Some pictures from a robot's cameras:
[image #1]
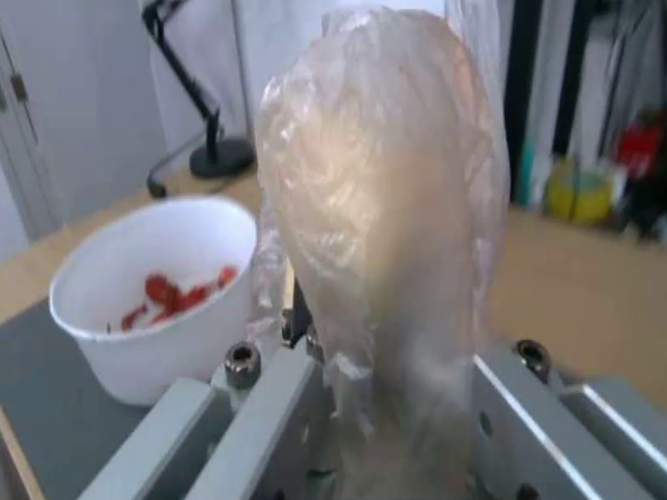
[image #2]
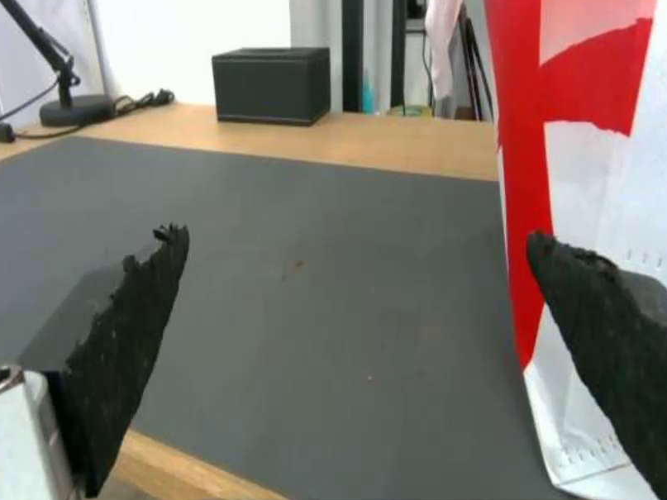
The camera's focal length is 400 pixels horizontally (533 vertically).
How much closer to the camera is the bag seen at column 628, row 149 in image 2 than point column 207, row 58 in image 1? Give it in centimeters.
87.5

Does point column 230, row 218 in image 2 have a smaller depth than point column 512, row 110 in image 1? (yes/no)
yes

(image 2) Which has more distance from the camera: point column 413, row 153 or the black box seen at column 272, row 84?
black box seen at column 272, row 84

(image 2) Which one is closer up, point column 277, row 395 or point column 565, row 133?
point column 565, row 133

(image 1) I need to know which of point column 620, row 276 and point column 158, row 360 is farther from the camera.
point column 620, row 276

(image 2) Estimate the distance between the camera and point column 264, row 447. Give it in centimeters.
23.9

